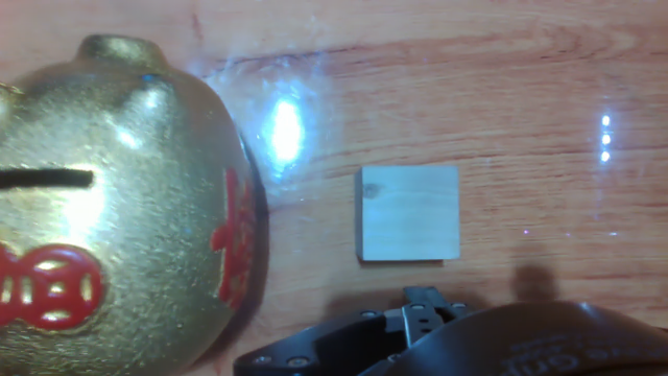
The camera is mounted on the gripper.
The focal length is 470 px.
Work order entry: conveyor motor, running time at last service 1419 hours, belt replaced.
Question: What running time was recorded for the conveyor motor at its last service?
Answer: The recorded running time was 1419 hours.

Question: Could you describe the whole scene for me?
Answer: A shiny golden piggy bank with a dark slot and raised red decorations fills the left side of a reddish-brown wood-grain surface. A pale square block lies near the middle, and a black gripper reaches in from the bottom. Bright reflections of lights shine on the glossy surface.

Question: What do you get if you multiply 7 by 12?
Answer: 84

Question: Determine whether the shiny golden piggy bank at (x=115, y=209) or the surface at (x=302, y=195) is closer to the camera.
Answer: shiny golden piggy bank at (x=115, y=209)

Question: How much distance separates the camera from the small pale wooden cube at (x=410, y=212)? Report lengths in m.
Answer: 0.241

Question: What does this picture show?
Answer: A pale square block sits on a wood-grain surface beside a shiny golden piggy bank, with part of a black gripper at the bottom edge.

